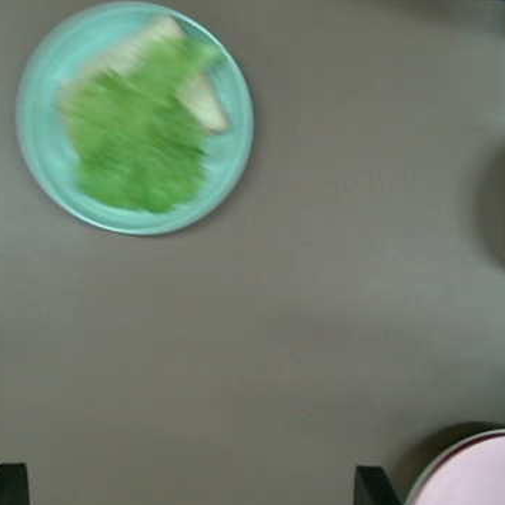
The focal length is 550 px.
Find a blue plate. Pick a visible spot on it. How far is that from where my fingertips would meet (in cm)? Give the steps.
Where the fingertips would meet: at (190, 499), depth ≈ 16.4 cm
Blue plate: at (89, 33), depth ≈ 47.8 cm
Forward = object depth - fingertip depth = 47.8 - 16.4 = 31.4 cm
Right of the fingertips ≈ -10.8 cm
Down from the fingertips ≈ -28.5 cm
Distance = sqrt(forward^2 + right^2 + down^2) = sqrt(31.4^2 + (-10.8)^2 + (-28.5)^2) = 43.8 cm
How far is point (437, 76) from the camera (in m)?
0.52
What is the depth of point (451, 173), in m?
0.52
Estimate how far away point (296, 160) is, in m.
0.51
